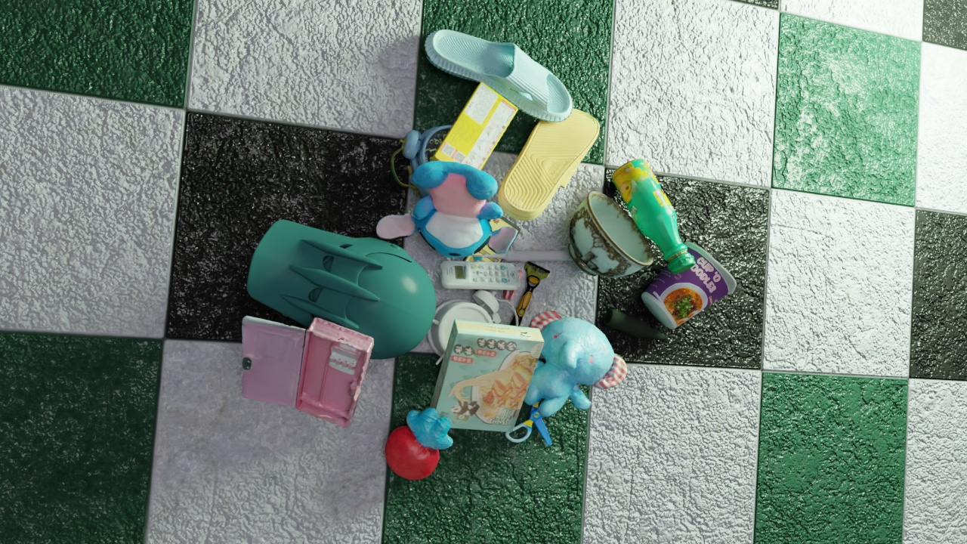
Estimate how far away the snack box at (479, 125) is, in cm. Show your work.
Edge pixels: (488, 85), (441, 161)
Actual span ≈ 14.3 cm
Apparent span = sqrt((488 - 441)^2 + (161 - 85)^2) = 89 px
Focal length ≈ 690 px
Distance = focal length * actual span / apparent span = 690 * 14.3 / 89 = 110.9 cm
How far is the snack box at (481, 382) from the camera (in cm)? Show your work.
Edge pixels: (500, 324), (472, 429)
Actual span ≈ 17.5 cm
Apparent span = sqrt((500 - 472)^2 + (429 - 324)^2) = 109 px
Distance = focal length * actual span / apparent span = 690 * 17.5 / 109 = 110.8 cm
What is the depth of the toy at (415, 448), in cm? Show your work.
Edge pixels: (439, 413), (396, 474)
Actual span ≈ 11.9 cm
Apparent span = sqrt((439 - 396)^2 + (474 - 413)^2) = 75 px
Distance = focal length * actual span / apparent span = 690 * 11.9 / 75 = 109.5 cm
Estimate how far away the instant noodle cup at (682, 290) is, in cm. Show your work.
Edge pixels: (657, 319), (716, 260)
Actual span ≈ 14.8 cm
Apparent span = sqrt((716 - 657)^2 + (319 - 260)^2) = 83 px
Distance = focal length * actual span / apparent span = 690 * 14.8 / 83 = 123.0 cm
